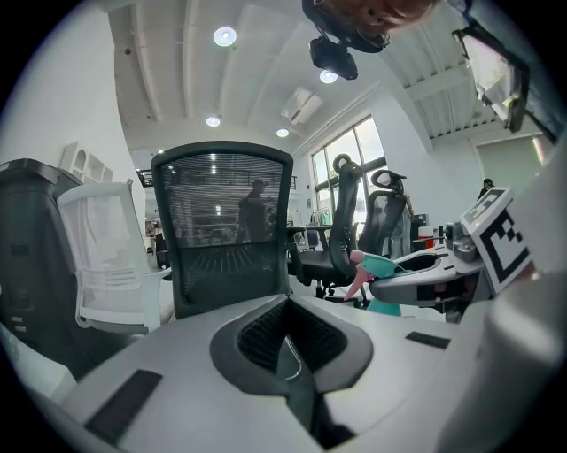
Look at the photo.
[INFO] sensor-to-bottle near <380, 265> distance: 0.15 m
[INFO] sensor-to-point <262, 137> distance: 5.16 m
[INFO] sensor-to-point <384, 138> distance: 2.66 m
